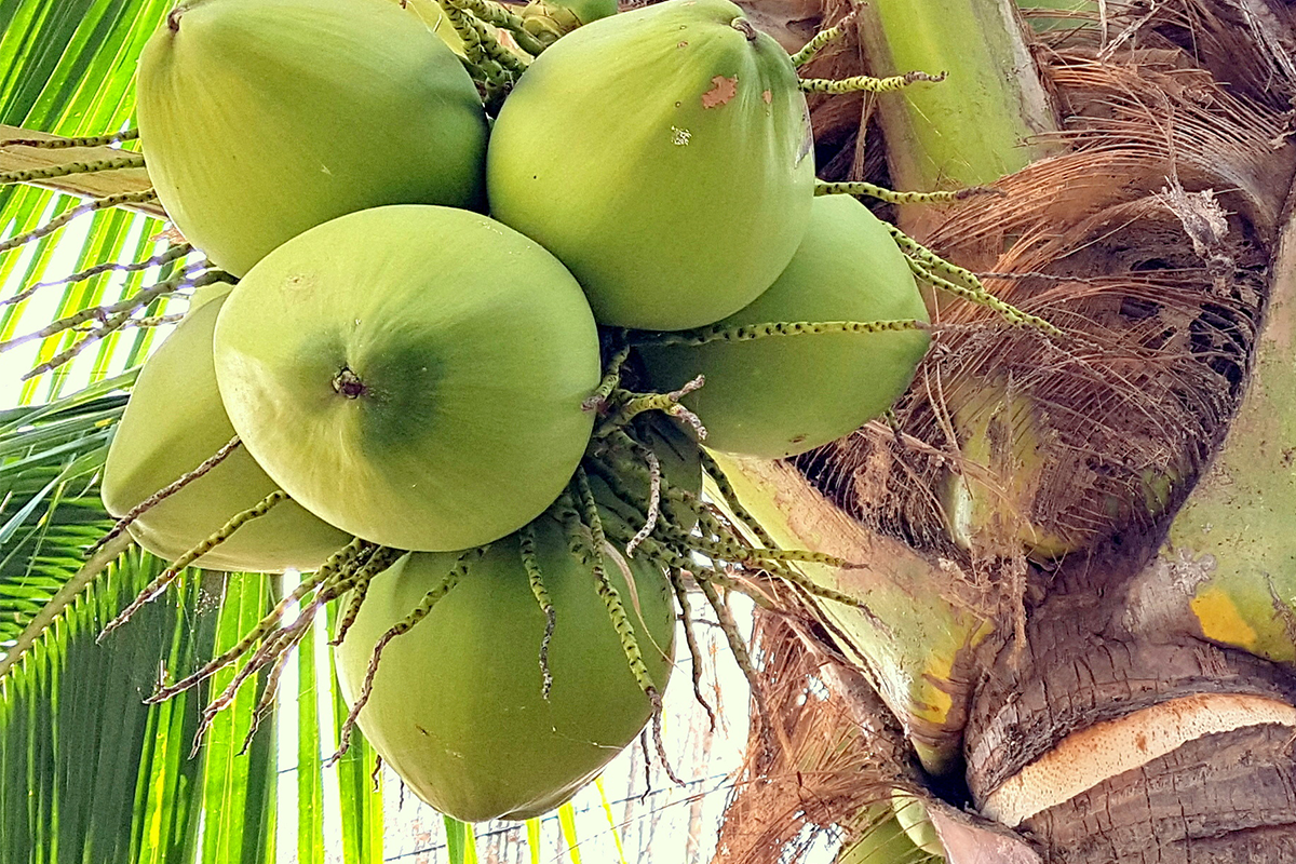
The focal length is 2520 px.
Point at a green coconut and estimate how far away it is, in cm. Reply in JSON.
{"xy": [412, 375], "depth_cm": 127.3}
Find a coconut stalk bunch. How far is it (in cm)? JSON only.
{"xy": [498, 349], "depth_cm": 129.6}
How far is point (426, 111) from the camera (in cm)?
137.1
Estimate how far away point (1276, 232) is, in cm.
188.9
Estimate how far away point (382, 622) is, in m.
1.41
